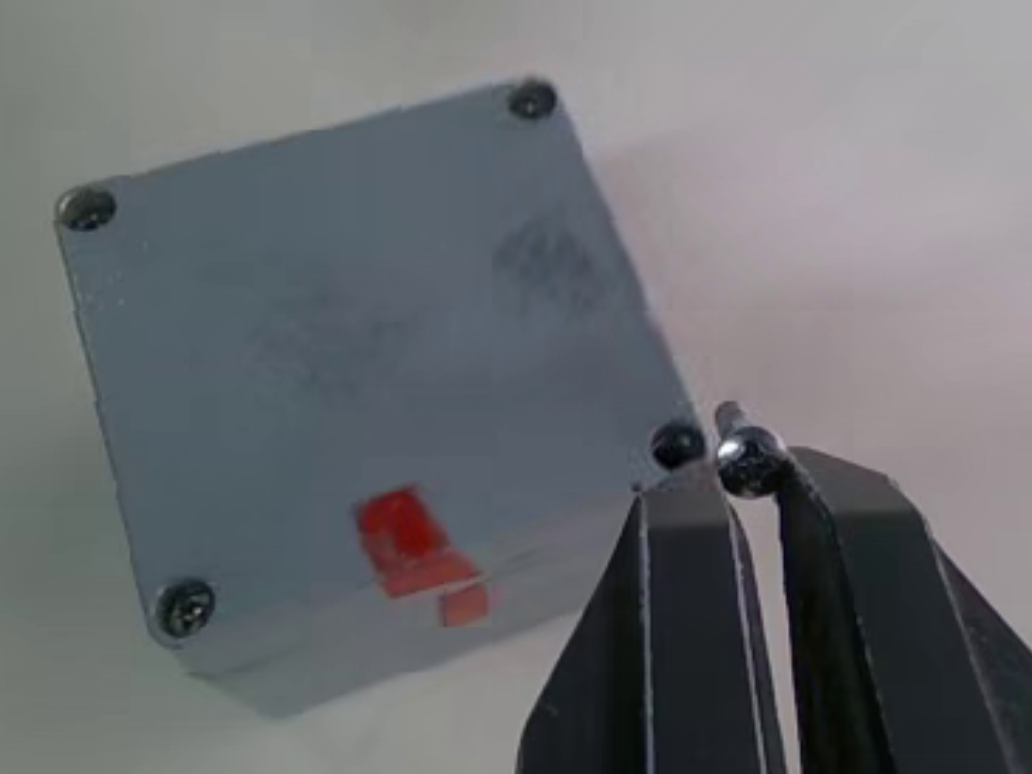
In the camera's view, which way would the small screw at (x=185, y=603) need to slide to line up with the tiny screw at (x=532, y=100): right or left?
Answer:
Right
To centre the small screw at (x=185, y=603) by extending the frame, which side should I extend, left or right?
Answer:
Left
